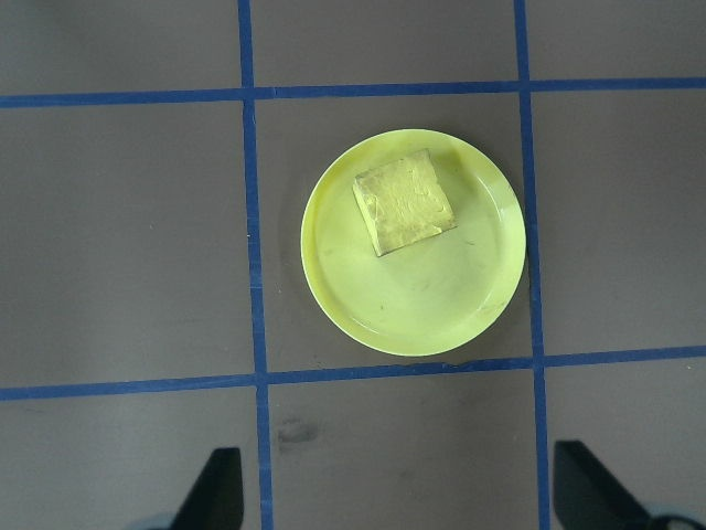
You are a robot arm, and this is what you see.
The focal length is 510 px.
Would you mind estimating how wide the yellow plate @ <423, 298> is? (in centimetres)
18.3 centimetres
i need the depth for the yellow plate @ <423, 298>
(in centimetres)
42.6 centimetres
